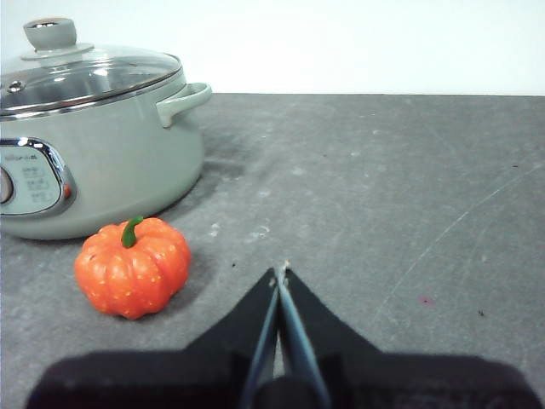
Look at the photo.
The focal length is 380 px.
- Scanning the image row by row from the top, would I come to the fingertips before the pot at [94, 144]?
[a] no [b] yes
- a
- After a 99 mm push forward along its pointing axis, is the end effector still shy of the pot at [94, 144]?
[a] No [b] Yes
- b
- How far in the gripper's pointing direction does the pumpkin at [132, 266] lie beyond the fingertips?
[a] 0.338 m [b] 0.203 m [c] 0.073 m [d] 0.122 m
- d
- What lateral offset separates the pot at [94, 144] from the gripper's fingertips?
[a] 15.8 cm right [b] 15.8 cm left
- b
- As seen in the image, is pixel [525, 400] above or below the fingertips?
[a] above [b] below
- b
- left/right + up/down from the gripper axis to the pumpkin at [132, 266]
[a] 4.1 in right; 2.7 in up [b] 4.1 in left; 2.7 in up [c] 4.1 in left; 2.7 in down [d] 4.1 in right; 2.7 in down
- c
